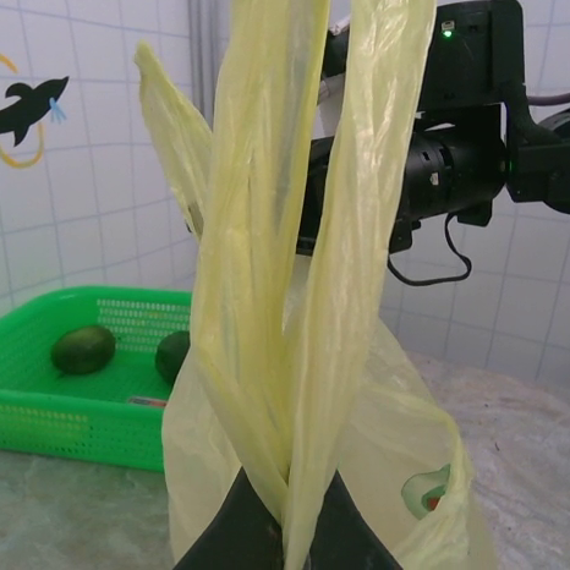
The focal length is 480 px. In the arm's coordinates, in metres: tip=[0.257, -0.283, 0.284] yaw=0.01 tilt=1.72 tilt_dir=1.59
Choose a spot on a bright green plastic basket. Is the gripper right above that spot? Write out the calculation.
Bright green plastic basket: at (37, 411)
Where the gripper would land: below the picture
Error right in the picture: about -0.228 m
Error up in the picture: about 0.294 m
Picture right, in the arm's axes = (cos(yaw), sin(yaw)) = (cos(0.01), sin(0.01)) = (1.000, 0.010)
Picture up, in the arm's axes = (-sin(yaw), cos(yaw)) = (-0.010, 1.000)
Move = error right * picture right + error up * picture up = -0.228 * (1.000, 0.010) + 0.294 * (-0.010, 1.000) = (-0.231, 0.292) m
New position = tip + move = (0.257, -0.283) + (-0.231, 0.292) = (0.026, 0.009) m
Distance to move = sqrt((-0.231)^2 + 0.292^2) = 0.372 m
Lined up (within 0.02 m)? 0.372 >= 0.02, so no
